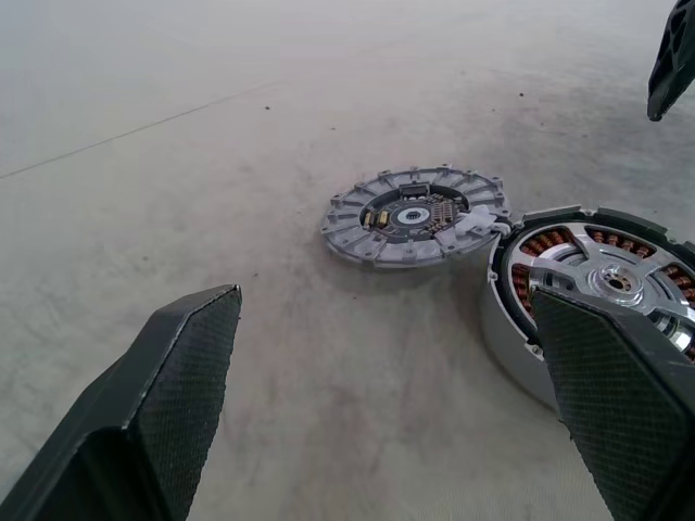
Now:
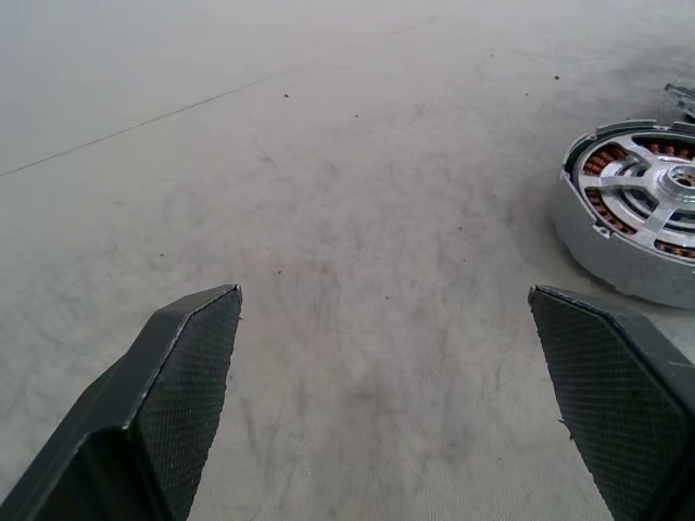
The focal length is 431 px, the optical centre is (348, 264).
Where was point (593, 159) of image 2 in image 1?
moved
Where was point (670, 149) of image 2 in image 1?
moved
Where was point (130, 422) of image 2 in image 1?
on the gripper
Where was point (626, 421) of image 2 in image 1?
on the gripper
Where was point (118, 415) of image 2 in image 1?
on the gripper
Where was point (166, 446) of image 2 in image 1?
on the gripper
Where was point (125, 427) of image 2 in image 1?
on the gripper
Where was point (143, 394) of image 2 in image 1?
on the gripper
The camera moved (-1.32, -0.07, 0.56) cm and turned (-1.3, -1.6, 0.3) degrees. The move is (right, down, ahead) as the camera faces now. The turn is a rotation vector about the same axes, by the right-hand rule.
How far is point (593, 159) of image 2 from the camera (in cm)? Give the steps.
Match in image 1: it moved, so can't triangulate
Depth by eye: about 19.6 cm
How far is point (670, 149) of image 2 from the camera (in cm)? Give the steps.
Match in image 1: it moved, so can't triangulate
Depth by eye: about 19.4 cm
